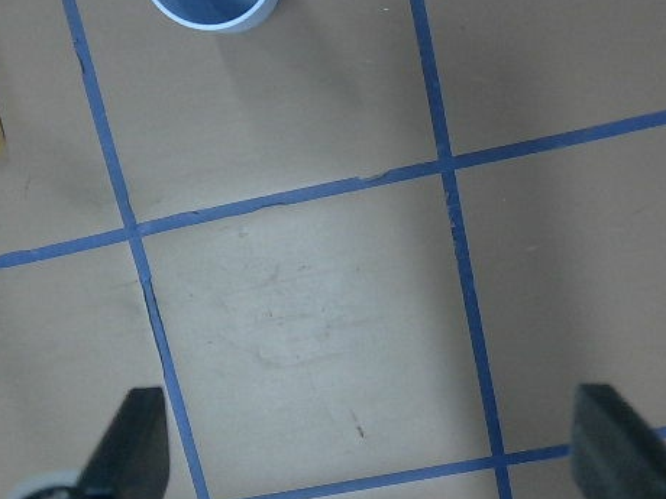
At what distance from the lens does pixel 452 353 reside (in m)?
0.525

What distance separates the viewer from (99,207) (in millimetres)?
510

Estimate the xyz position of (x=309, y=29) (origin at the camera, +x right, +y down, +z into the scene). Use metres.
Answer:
(-0.017, -0.156, 0.477)

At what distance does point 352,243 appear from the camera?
50.9 centimetres

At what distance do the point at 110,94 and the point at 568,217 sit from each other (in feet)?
1.139

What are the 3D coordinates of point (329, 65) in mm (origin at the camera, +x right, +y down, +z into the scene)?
(-3, -132, 481)

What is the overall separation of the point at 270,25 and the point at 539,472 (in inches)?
15.80

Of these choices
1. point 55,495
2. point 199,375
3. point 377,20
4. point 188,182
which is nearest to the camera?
point 55,495

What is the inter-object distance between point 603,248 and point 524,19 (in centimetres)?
17.5

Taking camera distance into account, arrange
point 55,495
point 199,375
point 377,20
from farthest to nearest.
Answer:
point 199,375, point 377,20, point 55,495

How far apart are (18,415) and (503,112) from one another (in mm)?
450

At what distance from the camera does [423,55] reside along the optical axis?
47.7 cm

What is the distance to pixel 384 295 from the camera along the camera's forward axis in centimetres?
51.7

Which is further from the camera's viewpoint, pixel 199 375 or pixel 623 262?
pixel 199 375

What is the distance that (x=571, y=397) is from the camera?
0.529 m

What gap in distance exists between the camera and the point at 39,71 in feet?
1.607

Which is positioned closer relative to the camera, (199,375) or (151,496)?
(151,496)

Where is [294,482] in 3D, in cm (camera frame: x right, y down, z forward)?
(-3.1, 18.9, 55.5)

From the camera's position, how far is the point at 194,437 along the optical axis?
549 mm

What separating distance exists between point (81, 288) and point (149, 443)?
42.9cm

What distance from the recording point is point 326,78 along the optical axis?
483 millimetres

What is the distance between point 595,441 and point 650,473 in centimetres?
2.3

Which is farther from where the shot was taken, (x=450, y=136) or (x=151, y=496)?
(x=450, y=136)
